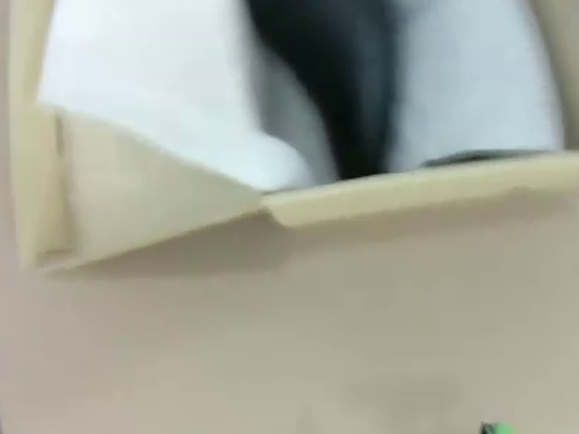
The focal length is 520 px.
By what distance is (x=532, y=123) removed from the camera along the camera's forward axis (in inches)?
10.46

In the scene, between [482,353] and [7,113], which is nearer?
[482,353]

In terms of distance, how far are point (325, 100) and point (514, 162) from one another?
4.89 inches

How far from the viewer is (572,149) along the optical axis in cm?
30.1

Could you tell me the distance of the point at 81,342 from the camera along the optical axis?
1.318 ft

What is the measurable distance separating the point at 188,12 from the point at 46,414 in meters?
0.345

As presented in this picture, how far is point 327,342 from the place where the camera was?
382 mm

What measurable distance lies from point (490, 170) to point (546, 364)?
0.194m

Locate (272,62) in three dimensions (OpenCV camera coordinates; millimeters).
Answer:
(-12, -104, 341)

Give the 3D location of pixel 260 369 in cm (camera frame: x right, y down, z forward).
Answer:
(-2.2, 11.6, 38.4)

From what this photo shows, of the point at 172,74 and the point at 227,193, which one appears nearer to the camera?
the point at 172,74

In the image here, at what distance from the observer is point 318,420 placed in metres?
0.375

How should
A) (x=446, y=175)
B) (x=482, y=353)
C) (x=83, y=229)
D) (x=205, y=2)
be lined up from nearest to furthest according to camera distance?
(x=446, y=175)
(x=205, y=2)
(x=482, y=353)
(x=83, y=229)

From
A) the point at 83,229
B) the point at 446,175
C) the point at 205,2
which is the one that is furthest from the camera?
the point at 83,229

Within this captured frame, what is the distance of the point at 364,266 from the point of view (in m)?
0.386

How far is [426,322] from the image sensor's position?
0.376 meters

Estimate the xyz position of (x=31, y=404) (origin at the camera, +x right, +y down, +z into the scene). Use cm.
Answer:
(-23.0, 16.0, 40.1)

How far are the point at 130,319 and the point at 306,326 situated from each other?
0.141 metres

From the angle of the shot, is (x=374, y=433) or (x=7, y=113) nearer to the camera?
(x=374, y=433)

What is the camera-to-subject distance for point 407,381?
1.221 feet

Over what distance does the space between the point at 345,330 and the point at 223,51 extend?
0.218 meters

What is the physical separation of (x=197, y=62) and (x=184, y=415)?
0.265m

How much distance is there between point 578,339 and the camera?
362 millimetres
